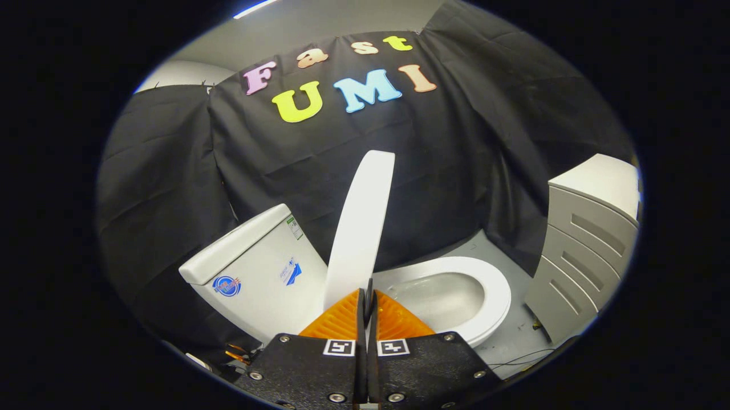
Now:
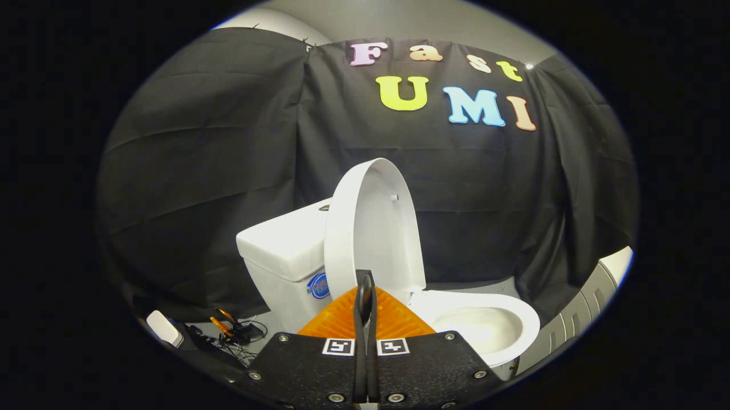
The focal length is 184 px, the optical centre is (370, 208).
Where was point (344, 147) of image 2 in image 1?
[264, 173]
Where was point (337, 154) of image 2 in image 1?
[261, 182]
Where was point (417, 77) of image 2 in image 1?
[308, 84]
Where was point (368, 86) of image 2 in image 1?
[266, 109]
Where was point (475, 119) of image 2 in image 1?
[371, 101]
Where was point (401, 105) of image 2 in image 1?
[300, 115]
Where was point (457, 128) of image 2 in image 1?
[357, 116]
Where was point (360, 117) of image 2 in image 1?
[267, 140]
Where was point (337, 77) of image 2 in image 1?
[238, 111]
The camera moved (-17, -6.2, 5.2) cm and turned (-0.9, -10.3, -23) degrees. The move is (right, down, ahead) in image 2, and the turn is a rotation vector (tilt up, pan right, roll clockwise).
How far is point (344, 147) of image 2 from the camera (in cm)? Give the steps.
Same point in image 1: (264, 173)
Lens distortion: too large to triangulate
Estimated depth ≈ 102.0 cm
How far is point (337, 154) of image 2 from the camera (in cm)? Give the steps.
Same point in image 1: (261, 182)
Lens distortion: too large to triangulate
Estimated depth ≈ 104.5 cm
